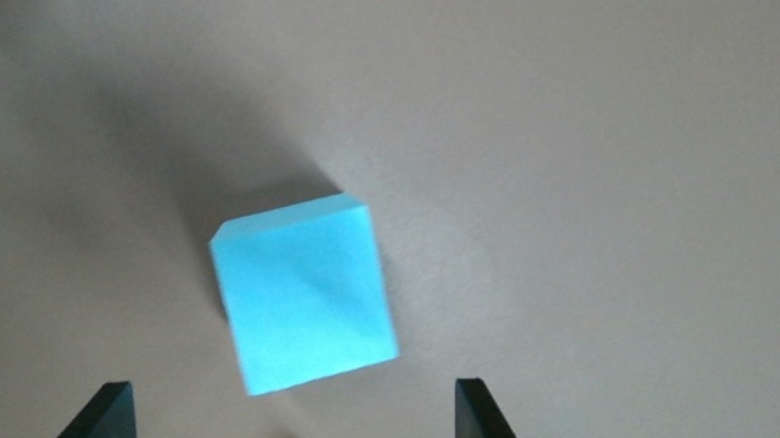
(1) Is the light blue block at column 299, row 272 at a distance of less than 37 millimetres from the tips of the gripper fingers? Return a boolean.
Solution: false
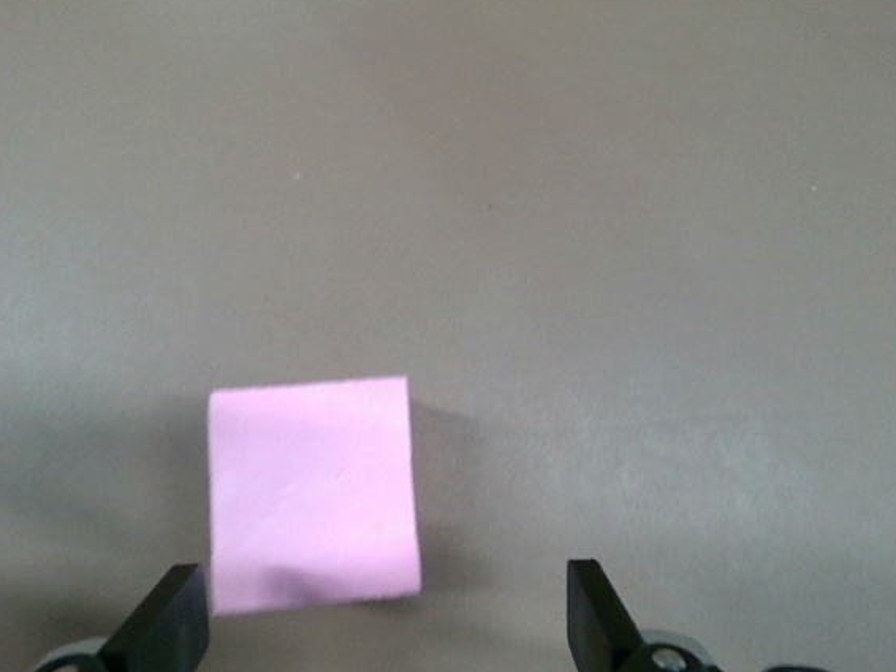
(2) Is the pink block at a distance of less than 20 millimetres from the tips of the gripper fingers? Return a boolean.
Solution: false
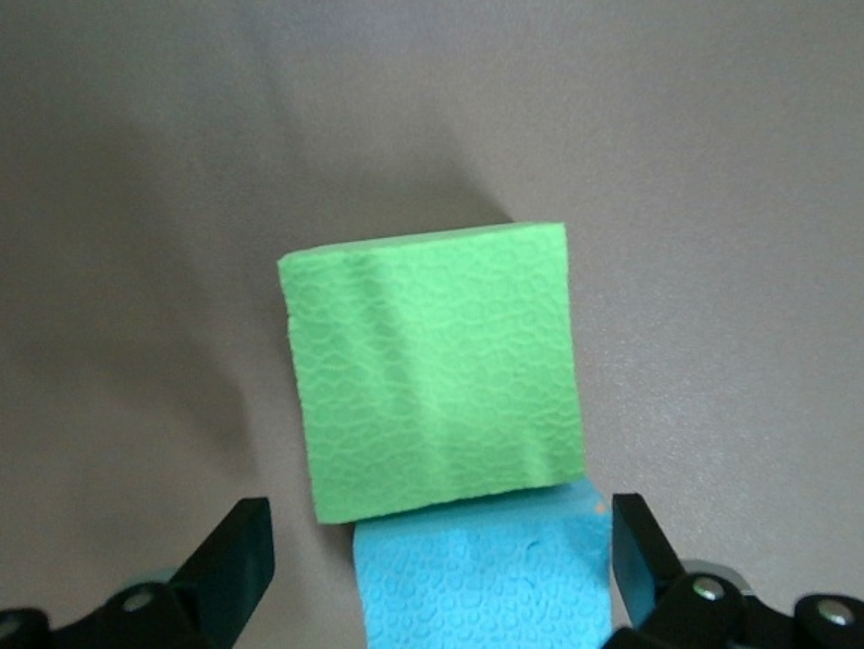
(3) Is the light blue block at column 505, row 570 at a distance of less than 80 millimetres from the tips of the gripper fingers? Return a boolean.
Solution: true
